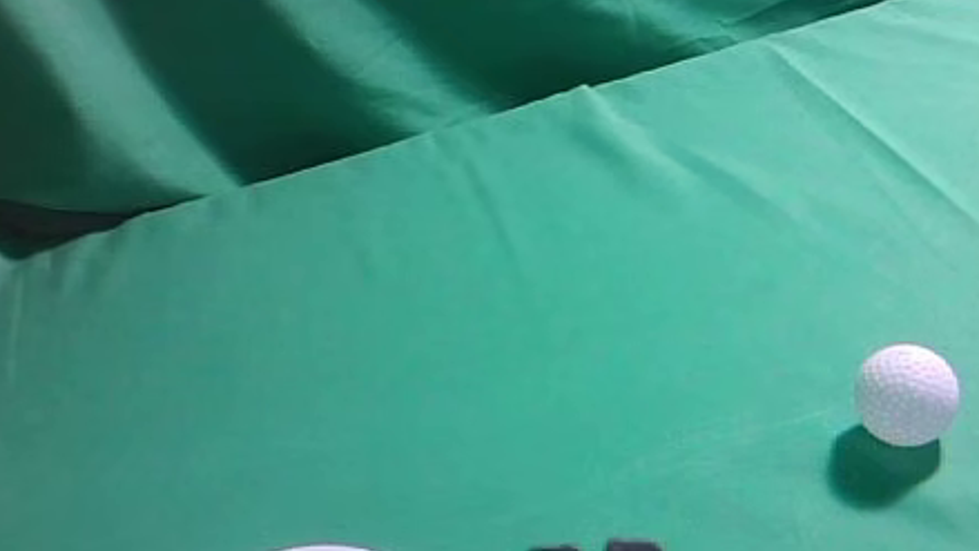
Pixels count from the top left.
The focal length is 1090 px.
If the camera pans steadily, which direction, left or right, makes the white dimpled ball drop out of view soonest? left
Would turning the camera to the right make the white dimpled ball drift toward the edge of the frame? no
